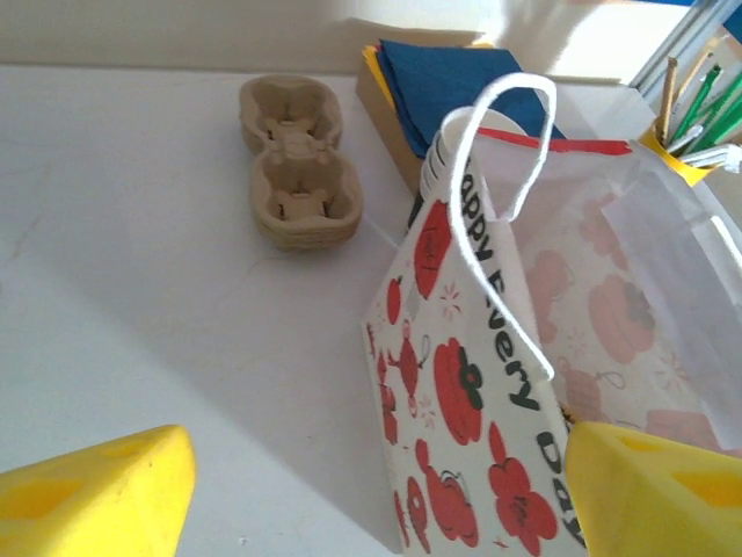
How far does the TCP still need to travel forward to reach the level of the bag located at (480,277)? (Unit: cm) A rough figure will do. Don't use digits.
six centimetres
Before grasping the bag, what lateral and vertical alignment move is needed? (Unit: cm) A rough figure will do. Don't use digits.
right: three centimetres, up: one centimetre
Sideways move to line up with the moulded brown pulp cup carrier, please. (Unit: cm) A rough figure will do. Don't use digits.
left: seven centimetres
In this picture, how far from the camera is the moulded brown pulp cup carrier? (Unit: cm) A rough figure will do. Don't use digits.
forty-eight centimetres
